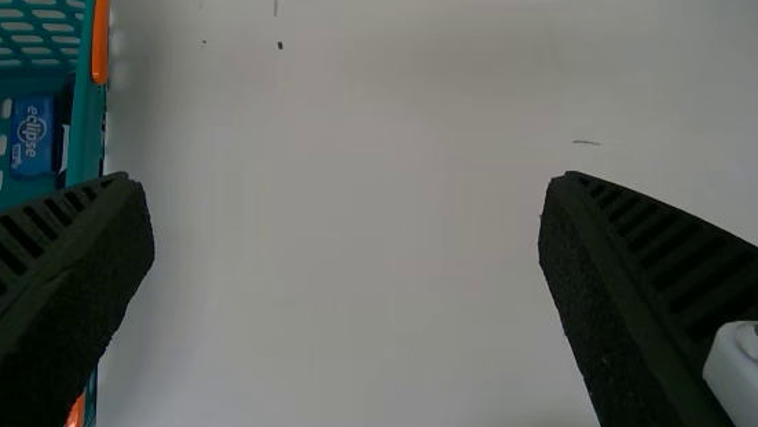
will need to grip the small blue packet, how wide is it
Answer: 40 mm
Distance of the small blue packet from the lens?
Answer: 486 mm
